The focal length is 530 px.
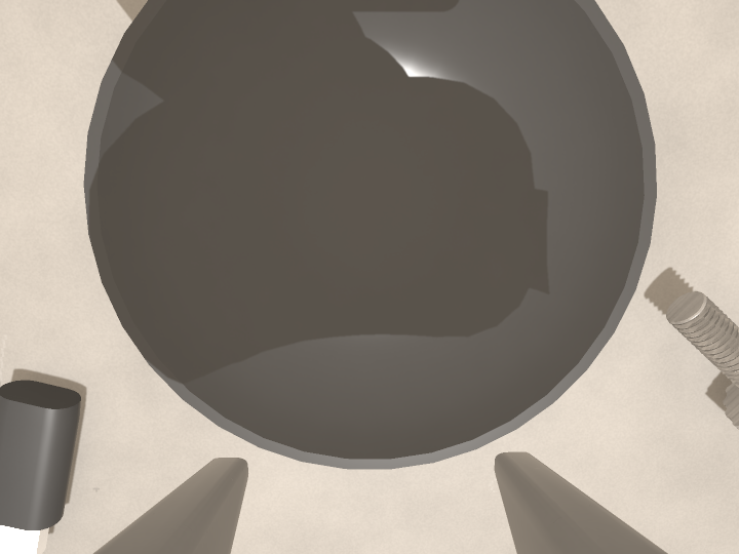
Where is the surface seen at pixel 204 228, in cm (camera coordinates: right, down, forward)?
(-4.5, -1.3, 14.7)

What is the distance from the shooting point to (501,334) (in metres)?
0.15

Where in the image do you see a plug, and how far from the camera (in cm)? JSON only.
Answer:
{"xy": [34, 461], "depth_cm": 15.6}

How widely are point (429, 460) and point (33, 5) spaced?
16.0 cm

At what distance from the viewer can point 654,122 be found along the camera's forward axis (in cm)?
15.1

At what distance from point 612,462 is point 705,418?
0.107ft

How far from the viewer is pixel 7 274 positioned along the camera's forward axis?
0.517 feet

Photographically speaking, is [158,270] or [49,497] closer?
[158,270]

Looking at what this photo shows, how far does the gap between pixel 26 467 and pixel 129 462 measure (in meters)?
0.03

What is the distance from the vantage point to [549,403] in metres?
0.14

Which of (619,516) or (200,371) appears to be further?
(619,516)

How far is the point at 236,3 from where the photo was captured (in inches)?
4.92

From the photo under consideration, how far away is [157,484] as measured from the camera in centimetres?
17.4

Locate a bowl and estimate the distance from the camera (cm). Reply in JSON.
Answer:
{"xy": [370, 213], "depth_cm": 15.1}

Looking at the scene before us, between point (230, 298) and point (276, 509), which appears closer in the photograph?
point (230, 298)

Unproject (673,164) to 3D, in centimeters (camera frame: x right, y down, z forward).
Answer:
(8.8, -3.2, 15.4)

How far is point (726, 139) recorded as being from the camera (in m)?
0.15

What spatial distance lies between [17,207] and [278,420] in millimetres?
97

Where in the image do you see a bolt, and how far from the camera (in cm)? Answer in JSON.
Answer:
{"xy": [710, 340], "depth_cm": 14.6}

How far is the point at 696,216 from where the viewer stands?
0.516ft
